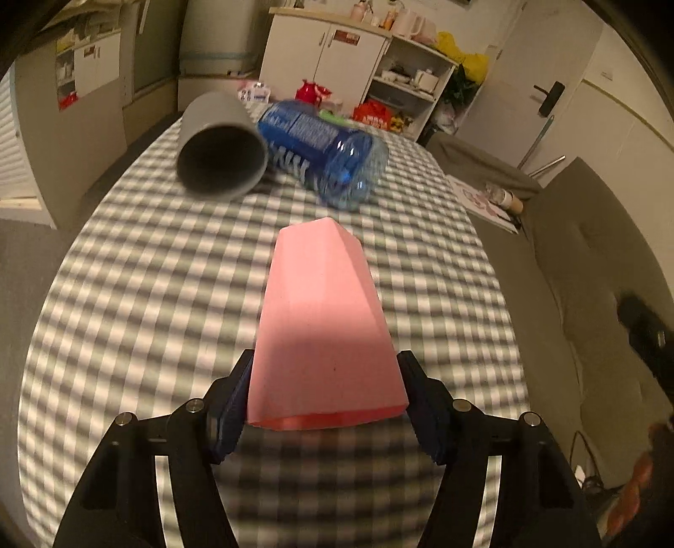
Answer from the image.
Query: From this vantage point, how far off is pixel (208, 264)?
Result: 15.7 cm
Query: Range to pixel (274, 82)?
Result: 126.7 cm
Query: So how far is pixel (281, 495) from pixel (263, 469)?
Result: 1.7 cm
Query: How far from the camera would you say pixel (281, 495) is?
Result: 9.8 cm
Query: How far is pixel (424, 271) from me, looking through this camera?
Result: 20.6 cm
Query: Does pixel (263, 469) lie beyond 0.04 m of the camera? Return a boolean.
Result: True
